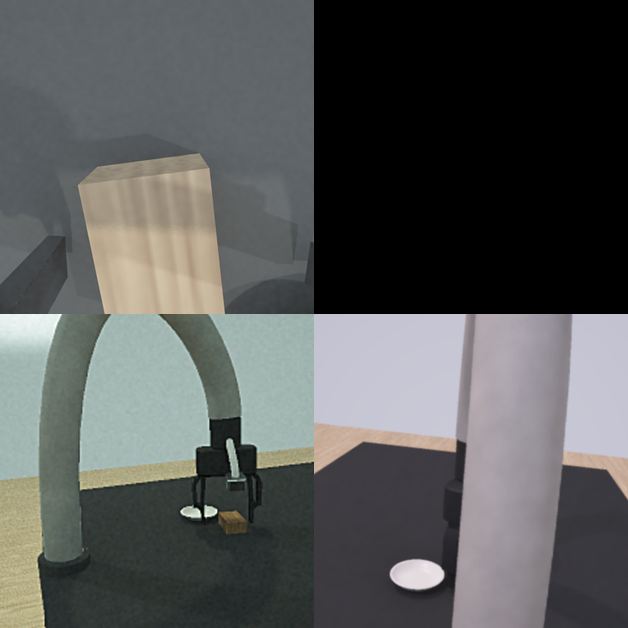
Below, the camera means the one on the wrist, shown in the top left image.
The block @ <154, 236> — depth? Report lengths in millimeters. Approx. 84 millimeters
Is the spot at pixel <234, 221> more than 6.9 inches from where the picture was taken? No
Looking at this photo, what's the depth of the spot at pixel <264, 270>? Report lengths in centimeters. Approx. 11.2 centimeters
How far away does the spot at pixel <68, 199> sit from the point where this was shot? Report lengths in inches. Approx. 4.3 inches
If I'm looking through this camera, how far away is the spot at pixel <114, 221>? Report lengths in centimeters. Approx. 8.4 centimeters
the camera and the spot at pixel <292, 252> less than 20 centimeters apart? Yes
